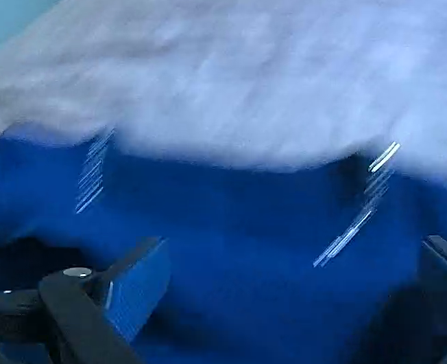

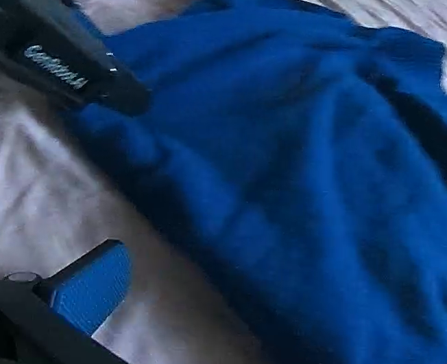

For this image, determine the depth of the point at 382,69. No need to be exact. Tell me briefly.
Depth: 308 millimetres.
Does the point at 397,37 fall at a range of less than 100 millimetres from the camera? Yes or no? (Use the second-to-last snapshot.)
No.
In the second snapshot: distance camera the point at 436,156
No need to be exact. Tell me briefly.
About 267 millimetres from the camera.
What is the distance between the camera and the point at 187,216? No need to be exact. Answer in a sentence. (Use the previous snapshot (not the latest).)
I'd say 255 millimetres.
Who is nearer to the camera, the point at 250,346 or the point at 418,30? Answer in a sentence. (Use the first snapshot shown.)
The point at 250,346 is in front.
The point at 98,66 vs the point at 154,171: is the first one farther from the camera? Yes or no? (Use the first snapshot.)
Yes.
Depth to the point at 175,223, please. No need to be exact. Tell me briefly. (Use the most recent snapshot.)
Somewhere near 181 millimetres.
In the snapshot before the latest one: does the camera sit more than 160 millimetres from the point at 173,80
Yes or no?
Yes.
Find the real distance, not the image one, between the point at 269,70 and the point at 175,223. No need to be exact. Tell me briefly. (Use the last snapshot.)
Roughly 118 millimetres in a straight line.
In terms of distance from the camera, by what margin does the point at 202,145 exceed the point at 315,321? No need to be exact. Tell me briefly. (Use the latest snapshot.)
By about 58 millimetres.
